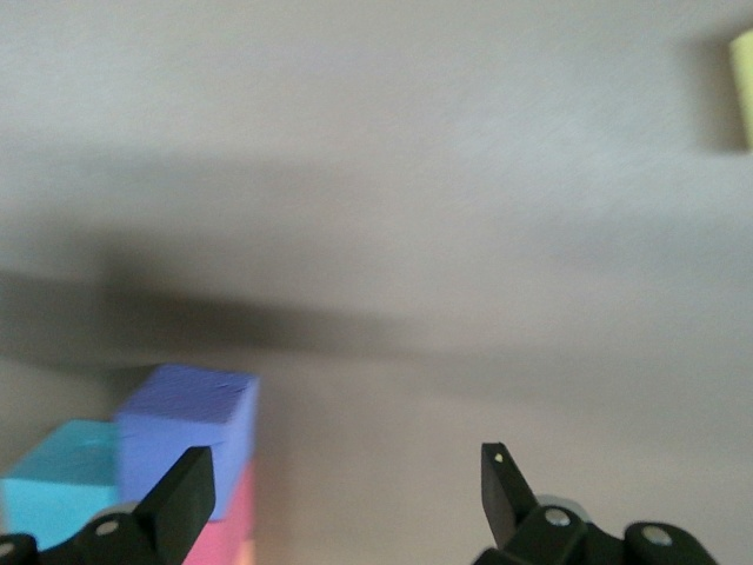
Would a rightward swipe starting at the light blue cube at column 61, row 483, as seen by the camera, head toward the purple block at column 186, row 406? Answer: yes
Is the light blue cube at column 61, row 483 inside a full-height crop that spans from the image's right edge to the gripper? Answer: no
